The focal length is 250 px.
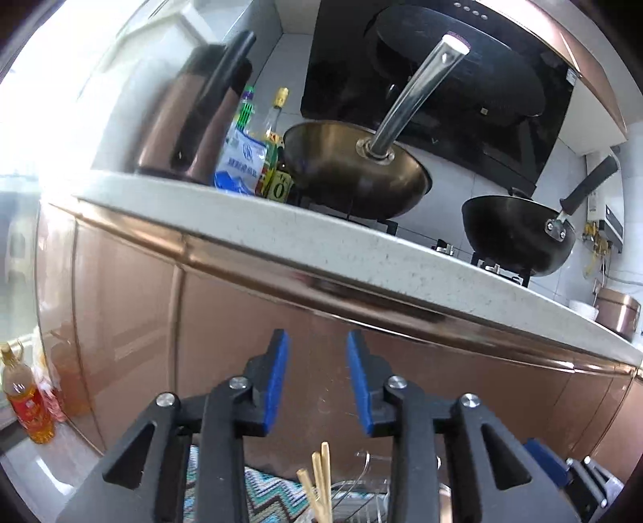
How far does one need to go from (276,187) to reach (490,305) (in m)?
0.627

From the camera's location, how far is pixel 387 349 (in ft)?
0.711

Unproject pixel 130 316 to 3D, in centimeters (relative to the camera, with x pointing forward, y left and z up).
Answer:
(24.6, 24.2, -5.8)

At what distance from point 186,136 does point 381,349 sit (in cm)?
35.4

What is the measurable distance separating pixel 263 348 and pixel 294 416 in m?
0.089

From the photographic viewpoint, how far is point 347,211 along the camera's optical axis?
495 millimetres

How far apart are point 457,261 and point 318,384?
0.176 metres

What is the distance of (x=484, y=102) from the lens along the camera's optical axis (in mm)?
457

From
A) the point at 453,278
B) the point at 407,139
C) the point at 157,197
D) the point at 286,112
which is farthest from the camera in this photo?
the point at 286,112

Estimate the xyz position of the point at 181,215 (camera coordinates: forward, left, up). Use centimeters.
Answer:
(21.7, 13.8, 5.6)

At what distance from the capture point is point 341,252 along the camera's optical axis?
20.5 centimetres

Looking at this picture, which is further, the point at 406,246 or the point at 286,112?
the point at 286,112

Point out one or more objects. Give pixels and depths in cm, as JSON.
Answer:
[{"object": "wooden chopsticks", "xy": [322, 479], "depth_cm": 13.2}]

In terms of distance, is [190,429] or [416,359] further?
[416,359]

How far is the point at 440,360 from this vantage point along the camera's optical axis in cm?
21.3

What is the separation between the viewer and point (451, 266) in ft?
0.644

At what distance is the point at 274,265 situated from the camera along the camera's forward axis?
217mm

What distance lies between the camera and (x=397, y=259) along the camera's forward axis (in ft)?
0.660
